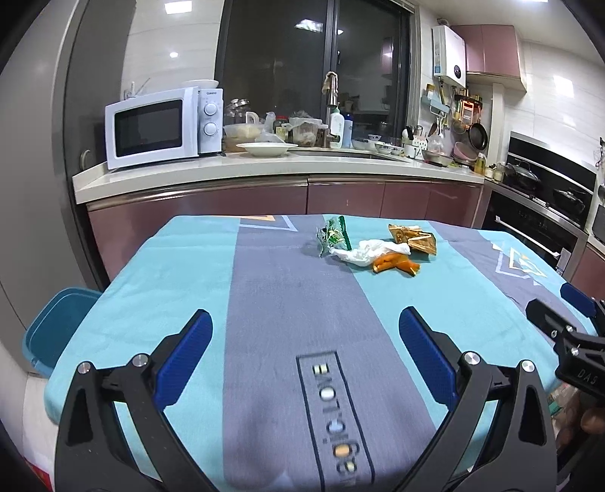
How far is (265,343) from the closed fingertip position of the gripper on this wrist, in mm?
108

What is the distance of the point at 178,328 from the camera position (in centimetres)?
21.1

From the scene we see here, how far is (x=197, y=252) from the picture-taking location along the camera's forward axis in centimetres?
34.5

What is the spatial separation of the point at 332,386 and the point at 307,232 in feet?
0.967

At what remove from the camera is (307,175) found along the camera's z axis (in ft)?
2.374

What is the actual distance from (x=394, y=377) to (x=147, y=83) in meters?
1.343

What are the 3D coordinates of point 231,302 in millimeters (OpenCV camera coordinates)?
(-84, 66, 258)

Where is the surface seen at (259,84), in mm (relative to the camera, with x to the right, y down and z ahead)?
(-249, -897, 1066)

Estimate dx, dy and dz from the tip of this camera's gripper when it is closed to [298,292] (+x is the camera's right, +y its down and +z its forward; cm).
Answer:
(-0.7, 2.3, 15.4)

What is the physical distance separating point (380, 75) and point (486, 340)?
1.851m

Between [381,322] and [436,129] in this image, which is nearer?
[381,322]

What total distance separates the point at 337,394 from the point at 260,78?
1.407 m

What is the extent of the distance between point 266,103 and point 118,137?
0.841 meters

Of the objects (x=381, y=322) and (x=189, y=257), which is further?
(x=189, y=257)

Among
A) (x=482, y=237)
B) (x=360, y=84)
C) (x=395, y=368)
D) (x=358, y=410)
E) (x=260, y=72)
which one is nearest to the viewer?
(x=358, y=410)

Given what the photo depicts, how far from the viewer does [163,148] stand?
62.6 centimetres

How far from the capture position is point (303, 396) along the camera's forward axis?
164mm

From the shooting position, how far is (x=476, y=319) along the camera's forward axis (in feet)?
0.779

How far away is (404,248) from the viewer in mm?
340

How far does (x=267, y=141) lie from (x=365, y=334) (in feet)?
3.565

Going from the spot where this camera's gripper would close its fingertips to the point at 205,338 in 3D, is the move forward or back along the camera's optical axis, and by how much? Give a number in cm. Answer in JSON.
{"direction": "back", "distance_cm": 3.1}

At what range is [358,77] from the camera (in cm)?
130.2

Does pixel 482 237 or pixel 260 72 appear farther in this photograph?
pixel 260 72

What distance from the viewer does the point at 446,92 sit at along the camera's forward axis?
1.419 m

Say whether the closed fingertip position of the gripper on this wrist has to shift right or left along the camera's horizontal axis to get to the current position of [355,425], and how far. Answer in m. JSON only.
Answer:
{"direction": "right", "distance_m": 0.041}

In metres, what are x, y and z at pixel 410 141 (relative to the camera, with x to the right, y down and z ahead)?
(0.796, -0.778, 1.494)

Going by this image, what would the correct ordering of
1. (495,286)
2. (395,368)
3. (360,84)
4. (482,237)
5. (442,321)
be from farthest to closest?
(360,84)
(482,237)
(495,286)
(442,321)
(395,368)
